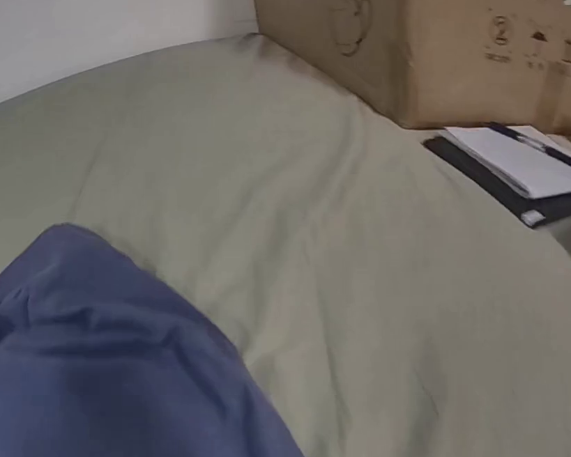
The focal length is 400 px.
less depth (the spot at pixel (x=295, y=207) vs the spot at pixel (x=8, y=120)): The spot at pixel (x=295, y=207)
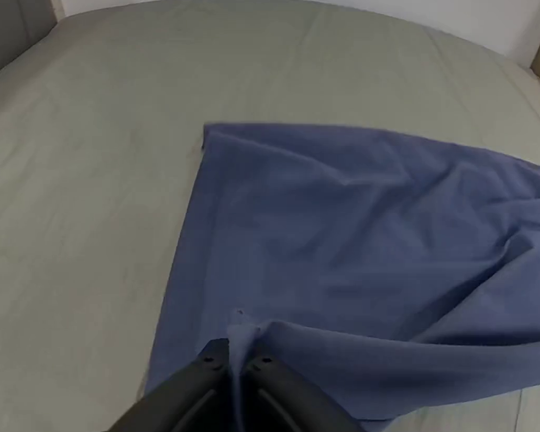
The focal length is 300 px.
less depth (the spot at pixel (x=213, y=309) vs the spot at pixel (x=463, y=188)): The spot at pixel (x=213, y=309)
